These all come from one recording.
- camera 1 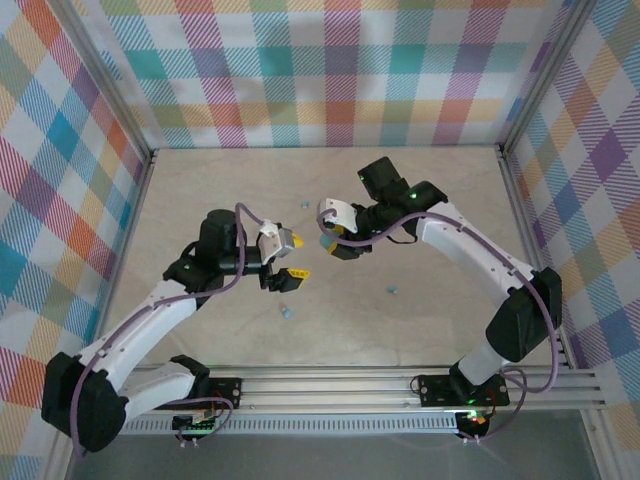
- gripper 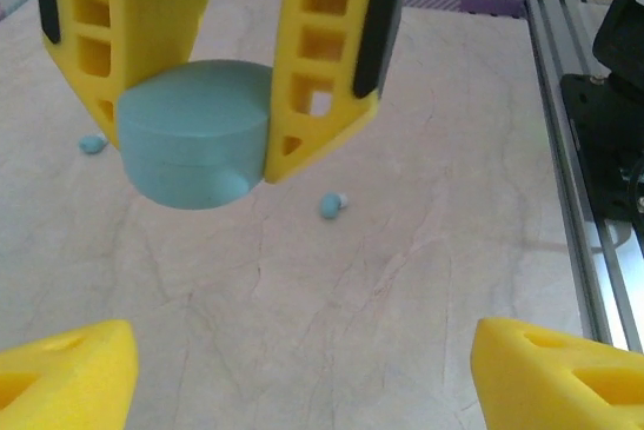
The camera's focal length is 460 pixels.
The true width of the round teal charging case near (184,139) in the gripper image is 3.6 centimetres.
